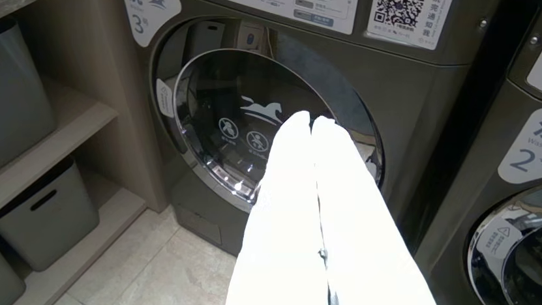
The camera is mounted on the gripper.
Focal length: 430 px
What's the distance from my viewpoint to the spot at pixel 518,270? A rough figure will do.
The spot at pixel 518,270 has a depth from the camera of 0.78 meters.
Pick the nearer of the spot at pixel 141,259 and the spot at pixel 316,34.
The spot at pixel 141,259 and the spot at pixel 316,34 differ in depth, and the closer of them is the spot at pixel 316,34.
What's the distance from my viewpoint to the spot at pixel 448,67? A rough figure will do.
In this image, the depth of the spot at pixel 448,67 is roughly 0.61 meters.
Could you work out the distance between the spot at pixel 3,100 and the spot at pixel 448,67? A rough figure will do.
The direct distance between the spot at pixel 3,100 and the spot at pixel 448,67 works out to 0.85 meters.
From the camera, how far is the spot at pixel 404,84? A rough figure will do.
The range from the camera to the spot at pixel 404,84 is 0.65 meters.
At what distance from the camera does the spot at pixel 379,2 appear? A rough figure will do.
The spot at pixel 379,2 lies at roughly 0.58 meters from the camera.
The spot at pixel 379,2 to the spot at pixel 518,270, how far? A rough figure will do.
In the real scene, the spot at pixel 379,2 and the spot at pixel 518,270 are separated by 0.56 meters, point to point.
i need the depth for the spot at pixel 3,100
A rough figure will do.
The depth of the spot at pixel 3,100 is 0.88 meters.
